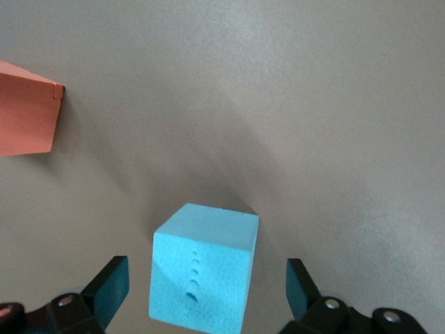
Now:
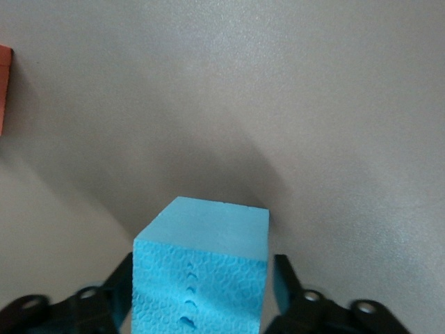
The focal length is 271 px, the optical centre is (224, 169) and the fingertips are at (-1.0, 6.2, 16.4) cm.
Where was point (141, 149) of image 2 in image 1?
[159, 165]
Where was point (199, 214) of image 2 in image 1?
[203, 216]
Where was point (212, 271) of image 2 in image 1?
[210, 258]
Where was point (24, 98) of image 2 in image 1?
[70, 123]
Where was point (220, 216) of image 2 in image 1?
[219, 219]
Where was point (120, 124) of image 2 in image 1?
[143, 144]
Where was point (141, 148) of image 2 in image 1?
[159, 164]
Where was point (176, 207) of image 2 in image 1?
[185, 210]
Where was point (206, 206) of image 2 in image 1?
[208, 211]
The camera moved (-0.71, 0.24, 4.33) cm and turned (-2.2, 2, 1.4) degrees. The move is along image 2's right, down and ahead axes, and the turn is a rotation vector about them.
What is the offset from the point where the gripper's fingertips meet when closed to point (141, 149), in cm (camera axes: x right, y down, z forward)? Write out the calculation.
Same point in image 1: (159, 165)
Lens distortion: small
Without the rotation = (159, 165) rotated by (2.2, -2, -1.4) degrees = (149, 156)
Disparity in x = 149 - 141 = 8 px, too small to triangulate
Depth by eye ~ 17.1 cm
Right of the camera = (x - centre x) * depth / focal length = (141 - 224) * 17.1 / 271 = -5.2 cm
Down from the camera = (y - centre y) * depth / focal length = (149 - 169) * 17.1 / 271 = -1.3 cm
Offset = (right, down, depth) - fingertips = (-5.2, -1.3, 17.1) - (-1.0, 6.2, 16.4) = (-4.2, -7.5, 0.7) cm
Between the fingers? no
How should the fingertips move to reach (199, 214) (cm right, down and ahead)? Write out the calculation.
Same point in image 1: (203, 216)
Lens distortion: small
Without the rotation = (203, 216) rotated by (2.2, -2, -1.4) degrees = (195, 206)
Disparity in y = 206 - 214 = -8 px, too small to triangulate
Depth by eye ~ 14.7 cm
Right of the camera = (x - centre x) * depth / focal length = (199 - 224) * 14.7 / 271 = -1.4 cm
Down from the camera = (y - centre y) * depth / focal length = (214 - 169) * 14.7 / 271 = 2.4 cm
Offset = (right, down, depth) - fingertips = (-1.4, 2.4, 14.7) - (-1.0, 6.2, 16.4) = (-0.4, -3.8, -1.7) cm
Between the fingers? no
